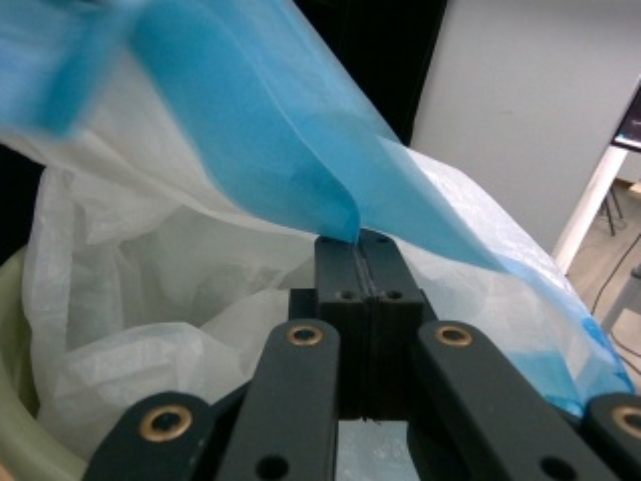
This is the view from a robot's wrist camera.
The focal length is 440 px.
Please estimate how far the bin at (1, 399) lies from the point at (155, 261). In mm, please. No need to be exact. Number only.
66
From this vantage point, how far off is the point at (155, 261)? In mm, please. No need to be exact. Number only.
169
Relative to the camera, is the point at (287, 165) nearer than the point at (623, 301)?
Yes
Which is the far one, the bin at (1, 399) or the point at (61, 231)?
point at (61, 231)
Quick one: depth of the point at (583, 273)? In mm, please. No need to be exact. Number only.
2595
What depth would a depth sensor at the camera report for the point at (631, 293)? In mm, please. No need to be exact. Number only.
1634
